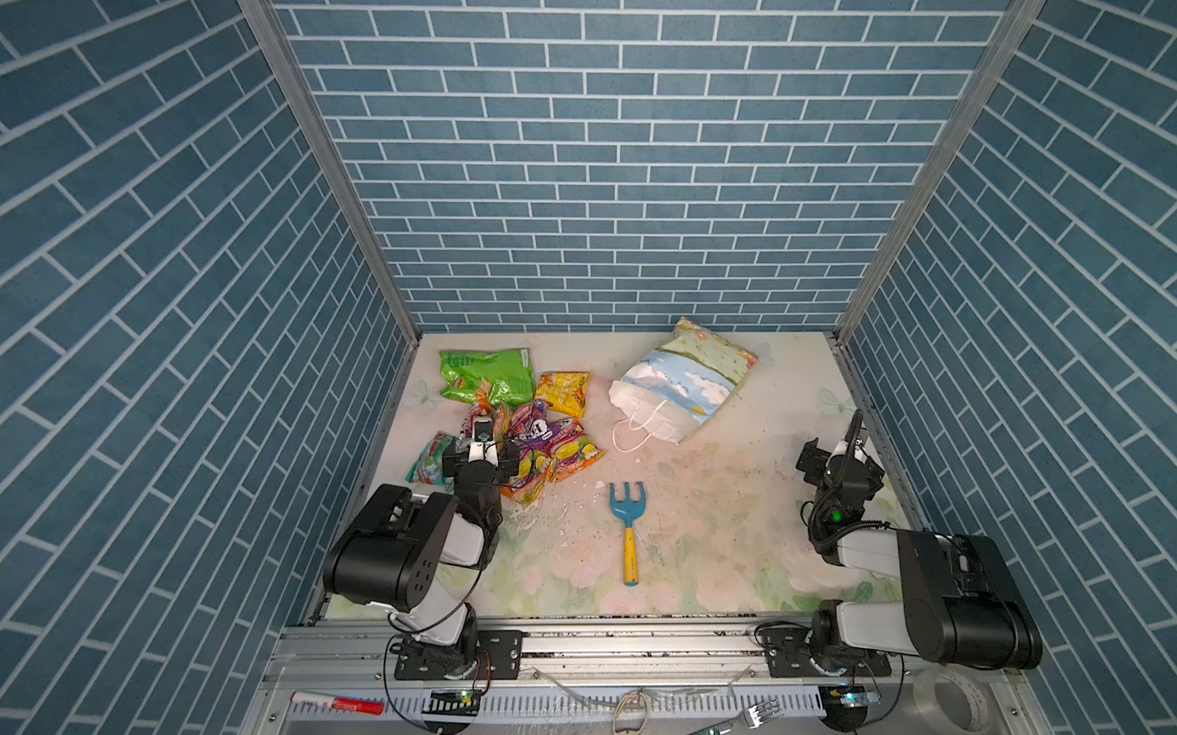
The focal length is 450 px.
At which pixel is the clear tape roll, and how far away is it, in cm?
(981, 719), 68.2 cm
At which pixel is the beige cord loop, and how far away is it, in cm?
(636, 731), 66.8 cm
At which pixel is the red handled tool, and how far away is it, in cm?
(349, 705), 70.1 cm
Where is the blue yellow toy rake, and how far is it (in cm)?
(629, 510), 89.6 cm
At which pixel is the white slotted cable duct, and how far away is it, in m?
(553, 702), 0.714 m
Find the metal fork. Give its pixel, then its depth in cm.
(760, 714), 68.9 cm
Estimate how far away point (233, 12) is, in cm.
70.5
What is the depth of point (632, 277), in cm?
115.1
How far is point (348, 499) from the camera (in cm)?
98.2
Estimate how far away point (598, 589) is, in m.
0.826
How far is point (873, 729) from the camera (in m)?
0.685
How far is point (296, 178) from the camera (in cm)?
82.6
